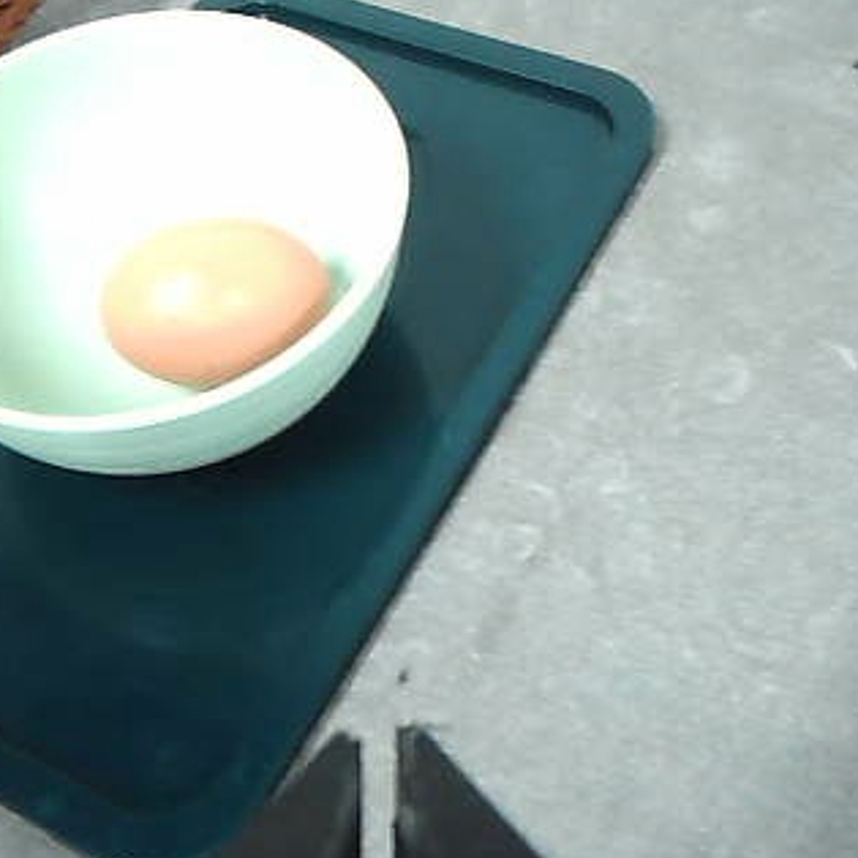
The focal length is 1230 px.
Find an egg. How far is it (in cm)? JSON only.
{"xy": [213, 298], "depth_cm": 29.9}
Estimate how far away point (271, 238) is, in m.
0.31
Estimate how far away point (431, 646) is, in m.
0.29
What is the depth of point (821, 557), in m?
0.30
